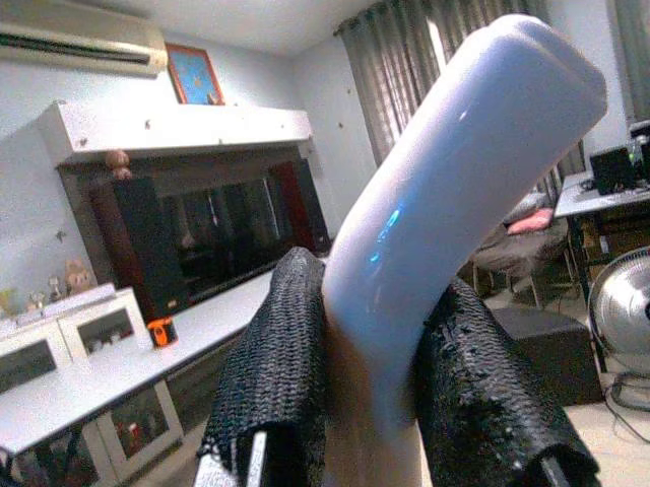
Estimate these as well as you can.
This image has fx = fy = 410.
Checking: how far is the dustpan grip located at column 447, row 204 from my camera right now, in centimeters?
6.7 centimeters

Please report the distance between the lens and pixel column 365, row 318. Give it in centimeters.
6.9 centimeters

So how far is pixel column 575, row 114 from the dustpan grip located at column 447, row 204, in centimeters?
2.4 centimeters

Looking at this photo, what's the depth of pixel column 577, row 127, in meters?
0.066 meters

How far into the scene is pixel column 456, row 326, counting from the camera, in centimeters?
6.5 centimeters

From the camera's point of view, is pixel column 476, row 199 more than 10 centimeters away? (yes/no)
No

